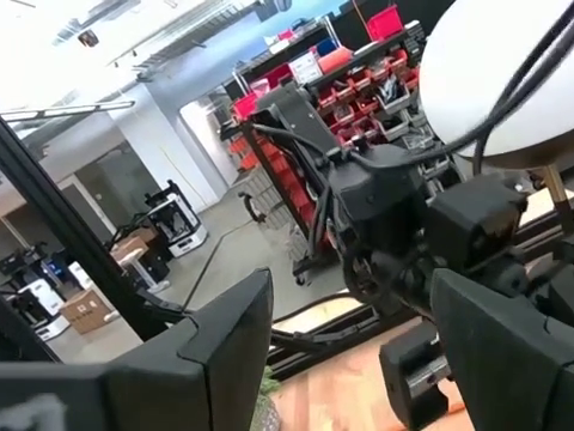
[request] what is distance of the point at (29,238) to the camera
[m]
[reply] The camera is 4.888m from the point at (29,238).
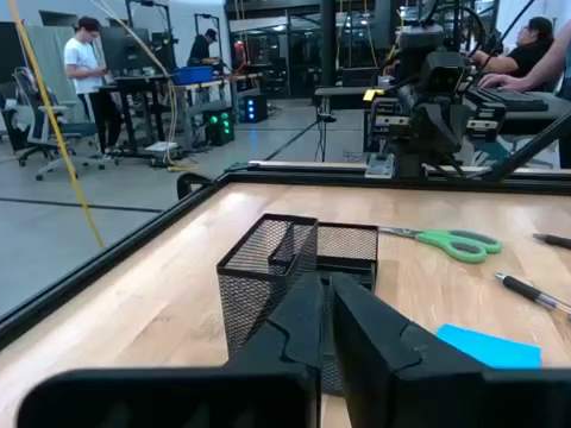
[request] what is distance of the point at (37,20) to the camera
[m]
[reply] The camera is 4.413m from the point at (37,20).
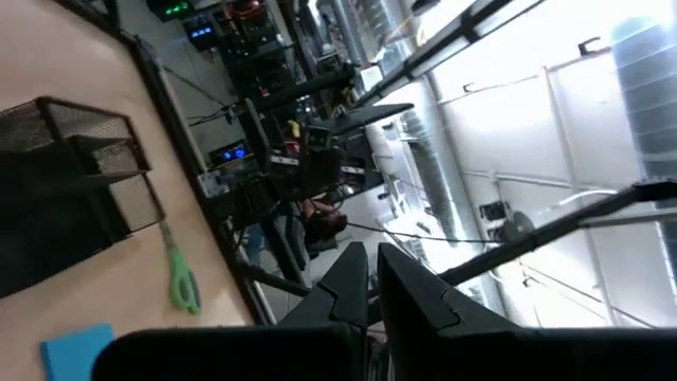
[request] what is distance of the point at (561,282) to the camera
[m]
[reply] The camera is 3.429m from the point at (561,282).
